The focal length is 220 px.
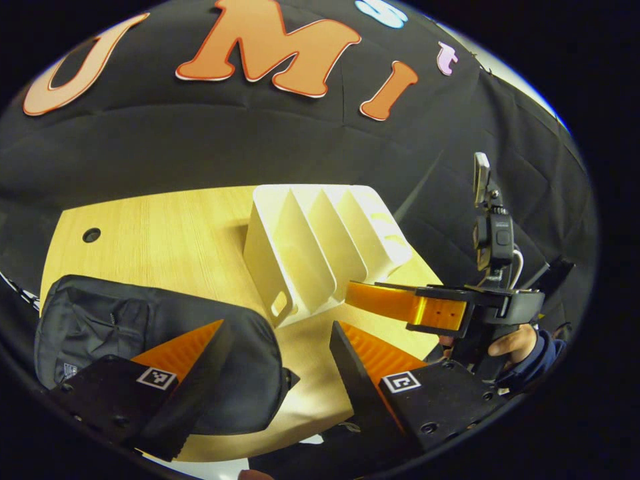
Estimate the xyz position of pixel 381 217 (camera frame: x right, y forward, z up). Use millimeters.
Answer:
(150, 502, 63)

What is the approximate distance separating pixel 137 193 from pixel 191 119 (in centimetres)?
31.9

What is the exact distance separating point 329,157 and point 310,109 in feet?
0.834

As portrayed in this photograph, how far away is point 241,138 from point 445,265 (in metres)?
1.372

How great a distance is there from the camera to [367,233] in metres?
0.460

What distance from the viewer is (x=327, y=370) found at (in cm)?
35.4

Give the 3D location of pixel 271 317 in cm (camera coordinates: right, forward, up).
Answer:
(-8.9, 38.3, -17.3)

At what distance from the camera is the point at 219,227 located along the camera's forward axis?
0.507m

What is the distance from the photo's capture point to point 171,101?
0.875 feet

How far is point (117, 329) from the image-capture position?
0.204 m

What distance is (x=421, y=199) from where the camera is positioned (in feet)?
3.956

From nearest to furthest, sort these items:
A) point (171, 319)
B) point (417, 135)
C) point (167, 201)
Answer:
point (171, 319) → point (167, 201) → point (417, 135)

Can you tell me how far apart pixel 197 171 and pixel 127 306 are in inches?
17.74

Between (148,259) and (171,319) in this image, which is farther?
(148,259)

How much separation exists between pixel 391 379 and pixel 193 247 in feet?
1.605

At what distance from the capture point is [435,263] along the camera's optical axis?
4.205ft

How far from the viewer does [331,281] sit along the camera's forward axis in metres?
0.361

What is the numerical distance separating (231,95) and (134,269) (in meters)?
0.486

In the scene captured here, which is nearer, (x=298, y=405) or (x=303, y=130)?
(x=298, y=405)

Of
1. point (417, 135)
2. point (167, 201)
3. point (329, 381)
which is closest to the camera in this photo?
point (329, 381)

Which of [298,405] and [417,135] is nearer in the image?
[298,405]

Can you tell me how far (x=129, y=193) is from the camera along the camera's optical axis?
42.3cm

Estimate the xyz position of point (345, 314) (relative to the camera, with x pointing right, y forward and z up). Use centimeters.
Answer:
(6.4, 47.2, -19.5)
